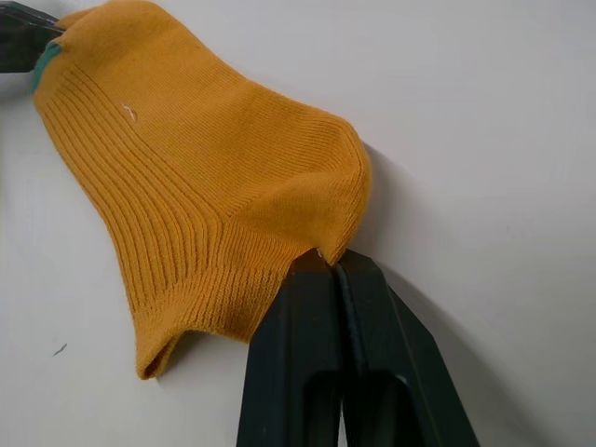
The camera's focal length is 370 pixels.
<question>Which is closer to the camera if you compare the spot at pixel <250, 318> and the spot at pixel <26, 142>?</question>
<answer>The spot at pixel <250, 318>.</answer>
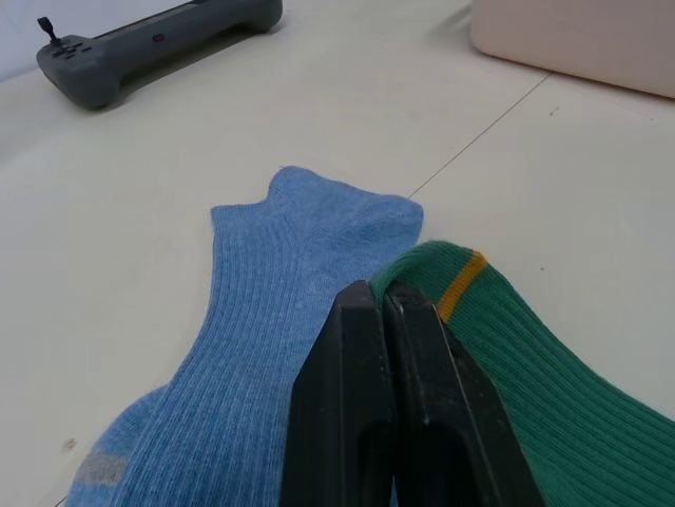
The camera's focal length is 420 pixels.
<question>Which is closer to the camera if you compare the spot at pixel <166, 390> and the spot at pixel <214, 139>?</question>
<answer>The spot at pixel <166, 390>.</answer>
